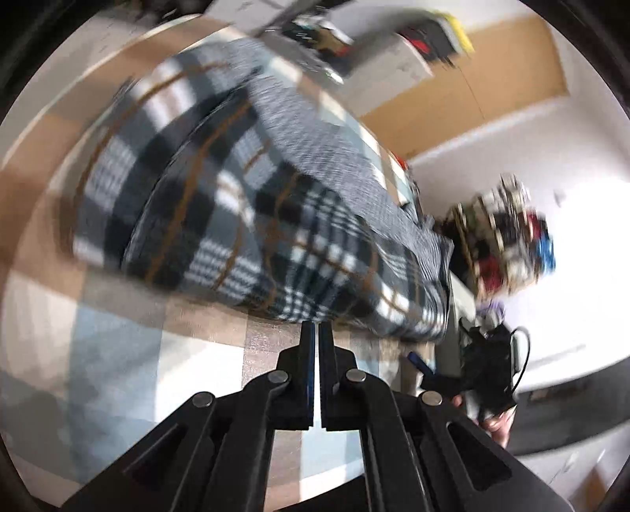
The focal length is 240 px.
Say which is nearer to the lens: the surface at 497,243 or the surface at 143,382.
surface at 143,382
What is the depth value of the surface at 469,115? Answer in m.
1.496
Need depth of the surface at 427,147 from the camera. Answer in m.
1.921
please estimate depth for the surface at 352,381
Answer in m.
0.076
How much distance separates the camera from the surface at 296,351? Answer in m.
0.103
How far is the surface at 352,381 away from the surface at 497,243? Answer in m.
1.515
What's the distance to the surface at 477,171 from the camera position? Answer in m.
1.558
